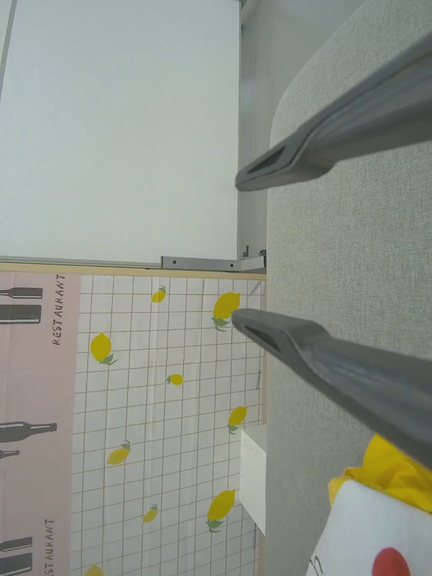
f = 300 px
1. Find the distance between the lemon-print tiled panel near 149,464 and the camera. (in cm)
approx. 81.9 centimeters
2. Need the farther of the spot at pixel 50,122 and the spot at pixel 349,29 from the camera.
the spot at pixel 50,122
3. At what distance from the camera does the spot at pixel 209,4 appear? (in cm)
approx. 102.0 centimeters
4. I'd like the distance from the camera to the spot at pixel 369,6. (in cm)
approx. 27.5 centimeters
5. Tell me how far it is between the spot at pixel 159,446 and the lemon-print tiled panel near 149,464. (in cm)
approx. 5.1 centimeters
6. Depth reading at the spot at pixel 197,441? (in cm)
approx. 87.0 centimeters
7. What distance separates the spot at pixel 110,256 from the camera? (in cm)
approx. 92.1 centimeters
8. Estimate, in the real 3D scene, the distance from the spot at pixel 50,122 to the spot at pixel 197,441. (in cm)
approx. 103.9 centimeters
